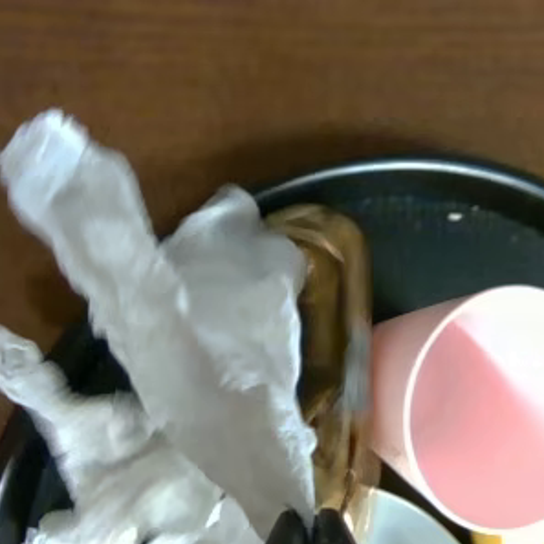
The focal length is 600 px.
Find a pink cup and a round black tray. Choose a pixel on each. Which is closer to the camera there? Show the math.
Pink cup: at (491, 363), depth: about 22.9 cm
Round black tray: at (471, 228), depth: about 27.5 cm
Depths: 22.9 < 27.5
Closer to the camera: pink cup
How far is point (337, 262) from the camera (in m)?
0.229
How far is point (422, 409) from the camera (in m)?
0.255
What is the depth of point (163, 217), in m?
0.236
